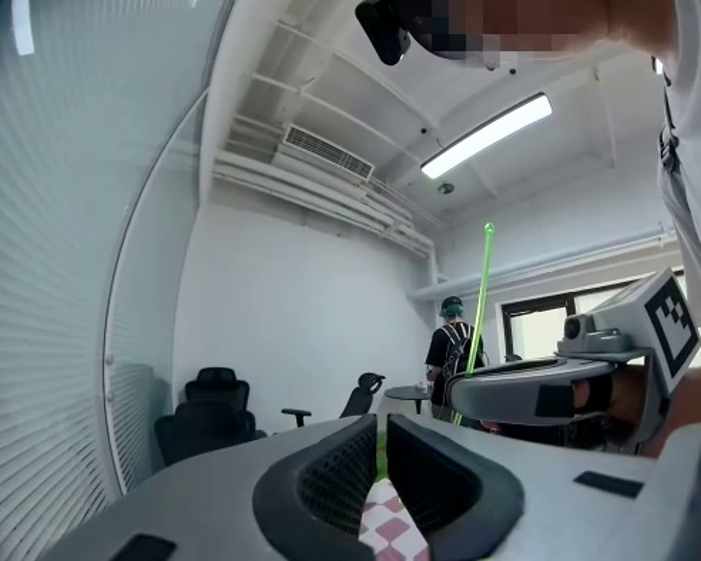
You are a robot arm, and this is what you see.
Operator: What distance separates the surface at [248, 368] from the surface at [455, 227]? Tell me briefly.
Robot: The distance is about 3.15m.
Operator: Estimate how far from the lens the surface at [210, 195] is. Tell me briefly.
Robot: It's about 1.94m away.
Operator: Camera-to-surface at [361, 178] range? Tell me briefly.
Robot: Its depth is about 2.04m.
